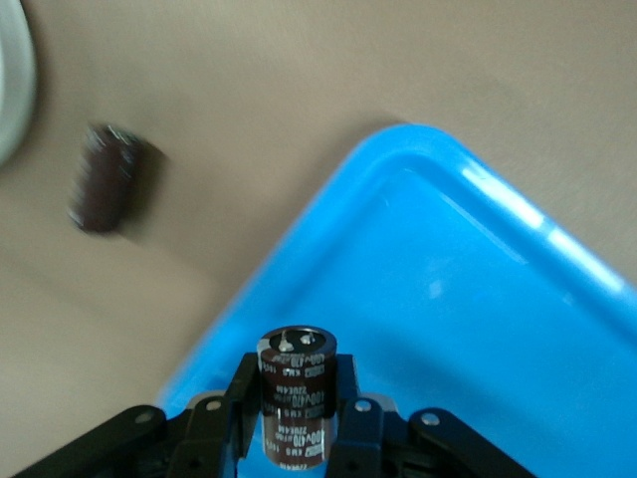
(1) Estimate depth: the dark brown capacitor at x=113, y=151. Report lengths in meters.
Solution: 0.213 meters.
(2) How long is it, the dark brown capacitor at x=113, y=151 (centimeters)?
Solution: 6.1 centimeters.
